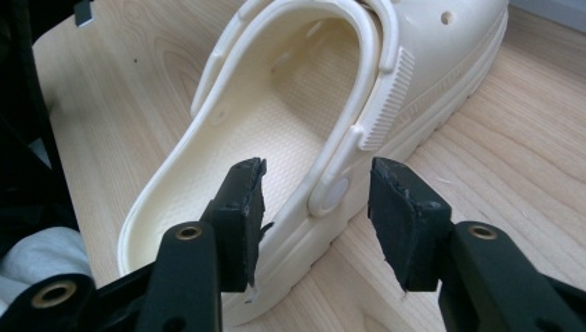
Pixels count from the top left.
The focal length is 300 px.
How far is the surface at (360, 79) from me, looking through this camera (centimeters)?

10.3 centimeters

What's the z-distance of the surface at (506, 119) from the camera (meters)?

0.173 meters

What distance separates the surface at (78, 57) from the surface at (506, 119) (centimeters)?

39.2 centimeters

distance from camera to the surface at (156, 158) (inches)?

9.0 inches

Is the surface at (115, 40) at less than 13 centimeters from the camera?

No

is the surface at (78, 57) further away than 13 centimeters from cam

Yes

